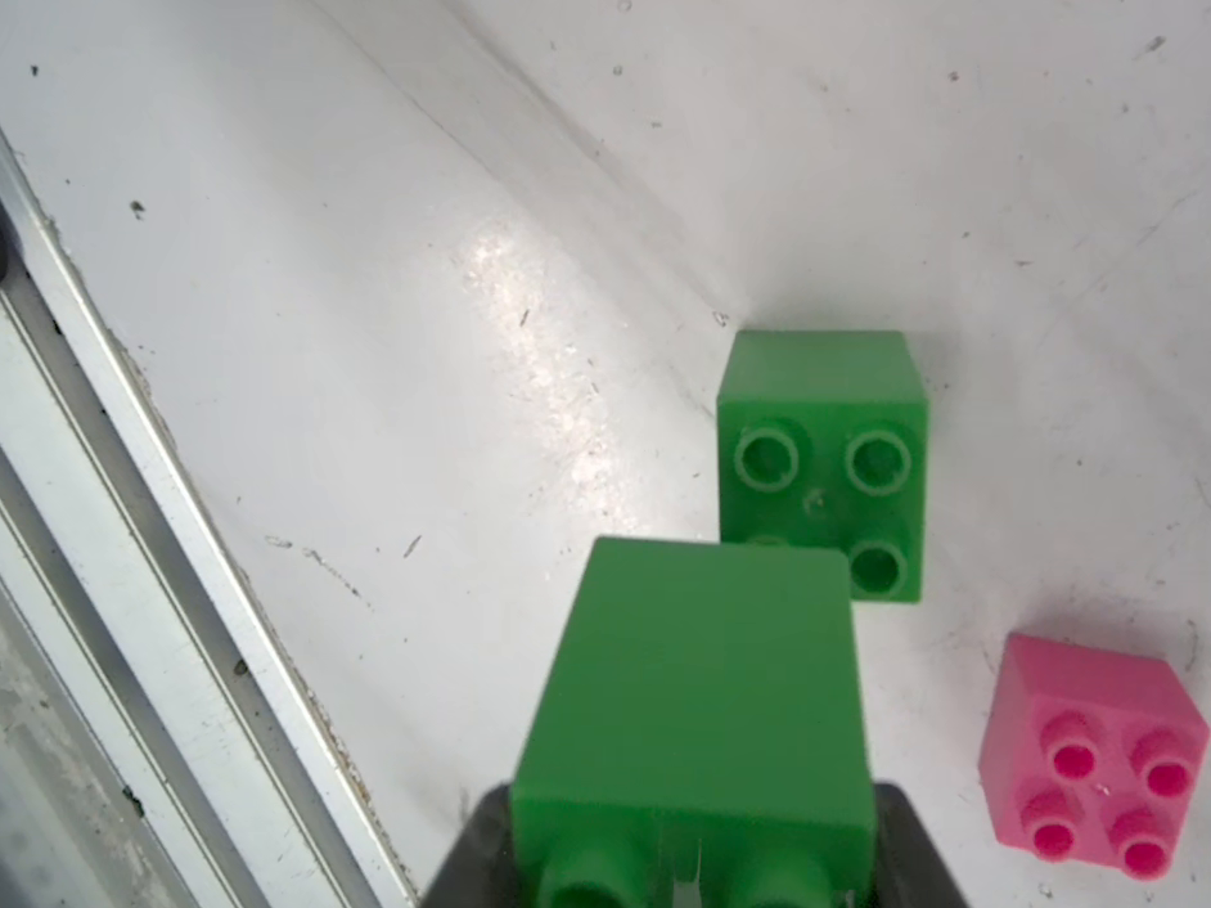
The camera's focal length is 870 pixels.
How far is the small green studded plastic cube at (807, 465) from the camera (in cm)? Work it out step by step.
Physical span ≈ 3.1 cm
Edges: (718, 465), (926, 467)
Span in the image = √((926 - 718)² + (467 - 465)²) = 208 px
Distance = focal length × physical span / span in the image = 870 × 3.1 / 208 = 13.0 cm
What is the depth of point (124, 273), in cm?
18.2
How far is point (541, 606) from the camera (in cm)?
18.7
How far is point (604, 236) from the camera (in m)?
0.165
